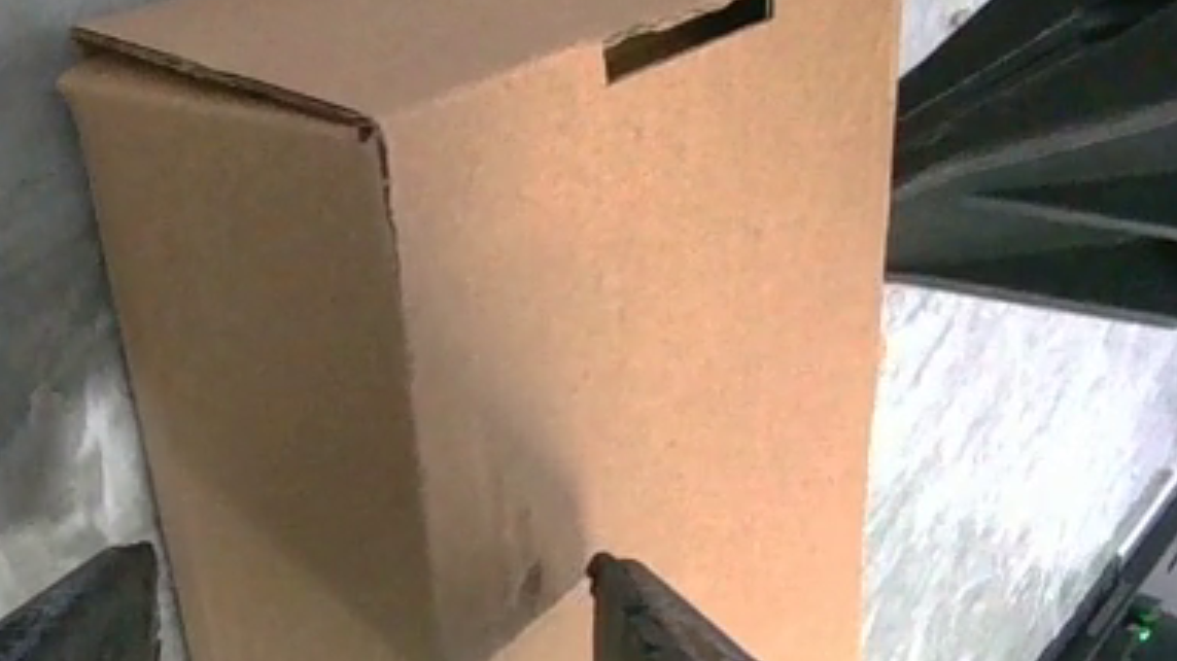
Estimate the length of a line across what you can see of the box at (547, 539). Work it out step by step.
Real span ≈ 10.0 cm
Edge pixels: (184, 620), (863, 470)
Apparent span = √((863 - 184)² + (620 - 470)²) = 695 px
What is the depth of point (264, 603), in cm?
16.4
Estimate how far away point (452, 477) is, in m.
0.14
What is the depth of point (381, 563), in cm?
14.2
